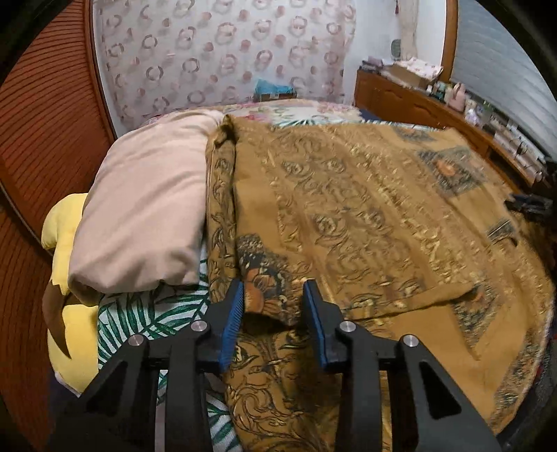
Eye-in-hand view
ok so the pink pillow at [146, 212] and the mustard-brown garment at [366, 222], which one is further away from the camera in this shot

the mustard-brown garment

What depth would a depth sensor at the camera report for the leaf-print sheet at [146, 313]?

11.9 cm

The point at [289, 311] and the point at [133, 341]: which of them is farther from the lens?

the point at [289, 311]

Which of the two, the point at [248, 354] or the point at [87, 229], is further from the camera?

the point at [87, 229]

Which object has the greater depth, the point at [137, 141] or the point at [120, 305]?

the point at [137, 141]

